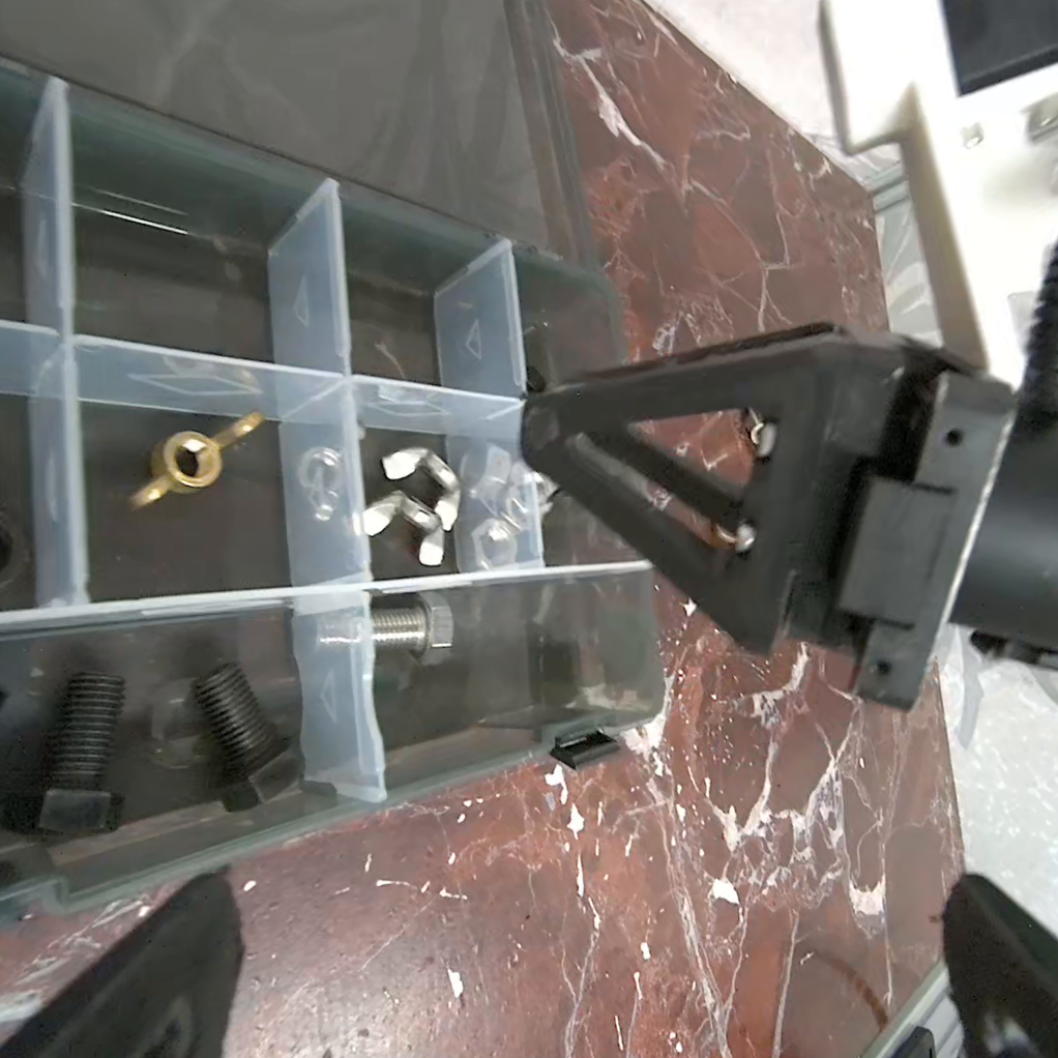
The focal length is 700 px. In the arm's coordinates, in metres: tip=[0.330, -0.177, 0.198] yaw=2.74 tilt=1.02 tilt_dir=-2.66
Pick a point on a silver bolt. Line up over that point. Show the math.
Silver bolt: pixel (410, 625)
Spot straight below the gripper: (188, 813)
Gap right in the picture ~ 0.069 m
Gap up in the picture ~ 0.057 m
Picture right, in the arm's axes = (cos(yaw), sin(yaw)) = (cos(2.74), sin(2.74)) = (-0.920, 0.391)
Picture up, in the arm's axes = (-sin(yaw), cos(yaw)) = (-0.391, -0.920)
Move = gap right * picture right + gap up * picture up = 0.069 * (-0.920, 0.391) + 0.057 * (-0.391, -0.920) = (-0.086, -0.025) m
New position = tip + move = (0.330, -0.177) + (-0.086, -0.025) = (0.244, -0.202) m
Length of the move = sqrt((-0.086)**2 + (-0.025)**2) = 0.090 m
Lined up already (within 0.02 m)? 0.090 >= 0.02, so no
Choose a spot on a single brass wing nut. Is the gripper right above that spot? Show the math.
Single brass wing nut: pixel (196, 462)
Spot straight below the gripper: (188, 813)
Gap right in the picture ~ -0.007 m
Gap up in the picture ~ 0.103 m
Picture right, in the arm's axes = (cos(yaw), sin(yaw)) = (cos(2.74), sin(2.74)) = (-0.920, 0.391)
Picture up, in the arm's axes = (-sin(yaw), cos(yaw)) = (-0.391, -0.920)
Move = gap right * picture right + gap up * picture up = -0.007 * (-0.920, 0.391) + 0.103 * (-0.391, -0.920) = (-0.034, -0.097) m
New position = tip + move = (0.330, -0.177) + (-0.034, -0.097) = (0.296, -0.274) m
Length of the move = sqrt((-0.034)**2 + (-0.097)**2) = 0.103 m
Lined up (within 0.02 m)? 0.103 >= 0.02, so no
